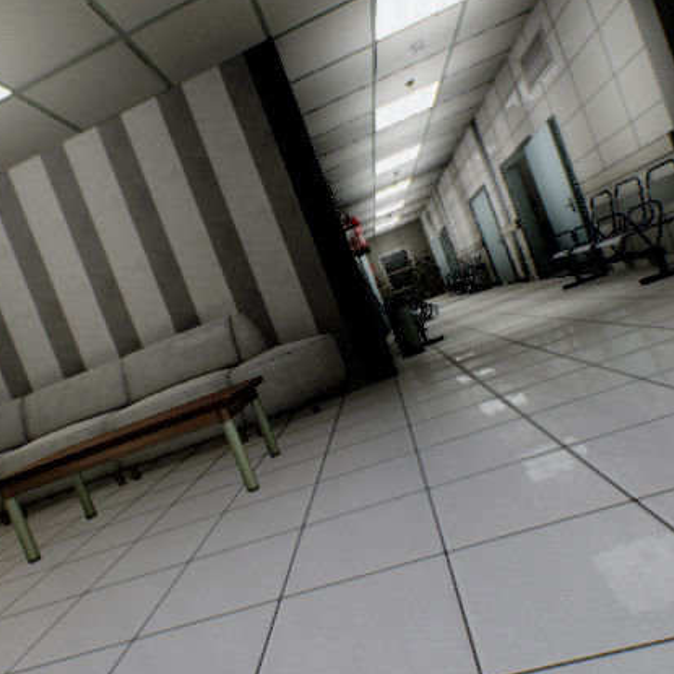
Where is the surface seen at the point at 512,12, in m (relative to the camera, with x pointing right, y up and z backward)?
(2.00, 3.77, -6.41)

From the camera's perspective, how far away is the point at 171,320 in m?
5.05

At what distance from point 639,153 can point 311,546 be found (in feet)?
17.8

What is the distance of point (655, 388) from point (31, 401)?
17.4ft

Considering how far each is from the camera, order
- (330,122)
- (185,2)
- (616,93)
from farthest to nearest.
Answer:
(330,122)
(616,93)
(185,2)

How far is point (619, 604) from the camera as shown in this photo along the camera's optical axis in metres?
1.05

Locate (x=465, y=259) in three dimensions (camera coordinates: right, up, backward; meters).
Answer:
(3.75, 2.30, -16.10)

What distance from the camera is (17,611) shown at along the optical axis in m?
2.14

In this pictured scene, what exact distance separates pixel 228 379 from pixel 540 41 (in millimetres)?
5721

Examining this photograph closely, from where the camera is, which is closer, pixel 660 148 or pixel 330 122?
pixel 660 148

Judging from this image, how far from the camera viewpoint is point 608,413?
210cm

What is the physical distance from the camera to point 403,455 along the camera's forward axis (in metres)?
2.45

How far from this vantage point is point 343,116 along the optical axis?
24.3 feet

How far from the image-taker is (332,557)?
1654 millimetres

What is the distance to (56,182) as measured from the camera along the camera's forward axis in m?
5.04

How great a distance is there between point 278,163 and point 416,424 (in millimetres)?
3049

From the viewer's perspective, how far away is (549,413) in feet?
7.66

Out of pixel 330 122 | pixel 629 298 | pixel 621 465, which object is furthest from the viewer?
pixel 330 122

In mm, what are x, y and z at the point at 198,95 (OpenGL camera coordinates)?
(-1326, 2283, -4891)

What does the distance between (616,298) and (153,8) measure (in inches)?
173

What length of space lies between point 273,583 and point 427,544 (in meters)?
0.50

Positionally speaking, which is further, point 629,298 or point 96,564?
point 629,298

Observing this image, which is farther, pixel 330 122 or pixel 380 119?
pixel 380 119
